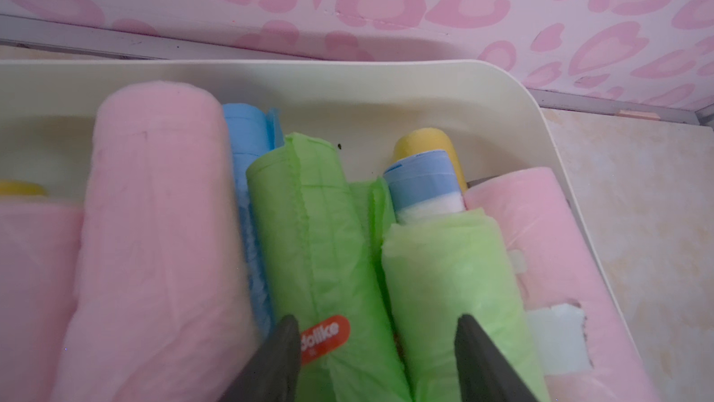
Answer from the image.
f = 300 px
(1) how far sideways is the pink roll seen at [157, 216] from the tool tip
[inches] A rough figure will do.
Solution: Left: 3 in
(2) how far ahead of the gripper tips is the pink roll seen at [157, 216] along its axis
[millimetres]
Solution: 14 mm
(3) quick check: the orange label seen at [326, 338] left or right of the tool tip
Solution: Left
